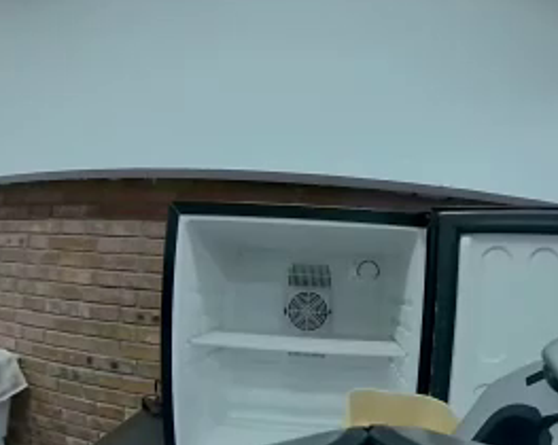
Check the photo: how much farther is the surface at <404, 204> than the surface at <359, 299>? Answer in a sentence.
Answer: From the camera, the surface at <404, 204> is more distant than the surface at <359, 299> by 34.0cm.
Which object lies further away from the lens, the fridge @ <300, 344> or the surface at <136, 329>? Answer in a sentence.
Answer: Checking the fridge @ <300, 344> against the surface at <136, 329>, the farther from the camera turns out to be the surface at <136, 329>.
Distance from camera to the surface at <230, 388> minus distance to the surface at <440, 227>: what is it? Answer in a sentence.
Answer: Compared with the surface at <440, 227>, the surface at <230, 388> is farther from the lens by 26.7cm.
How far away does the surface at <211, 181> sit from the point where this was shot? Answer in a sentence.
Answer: The distance from the camera to the surface at <211, 181> is 113.1cm.
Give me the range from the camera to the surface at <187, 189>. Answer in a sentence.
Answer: Looking through the camera, the surface at <187, 189> is about 114.4cm away.
